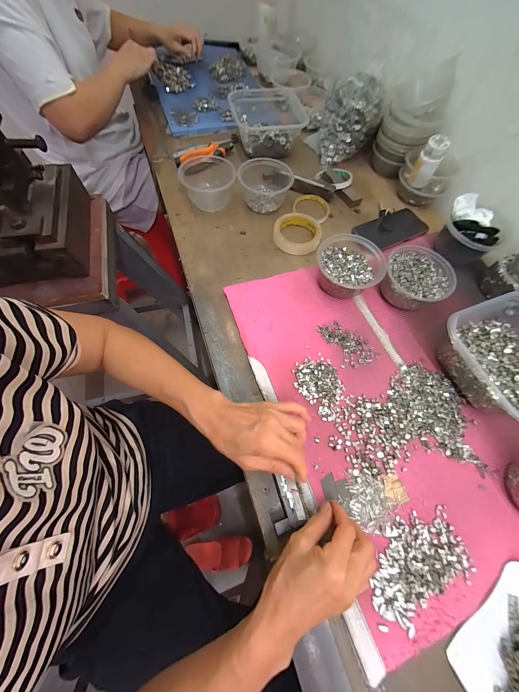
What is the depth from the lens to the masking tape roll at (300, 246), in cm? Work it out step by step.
Edge pixels: (272, 233), (322, 233)
Physical span across the view ≈ 10.4 cm
Apparent span = 322 − 272 = 50 px
Focal length ≈ 250 px
Depth = focal length × physical span / apparent span = 250 × 10.4 / 50 = 52.0 cm
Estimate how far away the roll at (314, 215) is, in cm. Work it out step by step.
Edge pixels: (294, 200), (329, 215)
Physical span across the view ≈ 8.7 cm
Apparent span = √((329 − 294)² + (215 − 200)²) = 38 px
Depth = focal length × physical span / apparent span = 250 × 8.7 / 38 = 57.2 cm
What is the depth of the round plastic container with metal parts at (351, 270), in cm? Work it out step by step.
Edge pixels: (317, 265), (386, 265)
Physical span across the view ≈ 12.4 cm
Apparent span = 386 − 317 = 69 px
Depth = focal length × physical span / apparent span = 250 × 12.4 / 69 = 44.9 cm
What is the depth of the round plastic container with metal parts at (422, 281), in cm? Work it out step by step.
Edge pixels: (380, 282), (457, 282)
Physical span across the view ≈ 13.8 cm
Apparent span = 457 − 380 = 77 px
Depth = focal length × physical span / apparent span = 250 × 13.8 / 77 = 44.8 cm
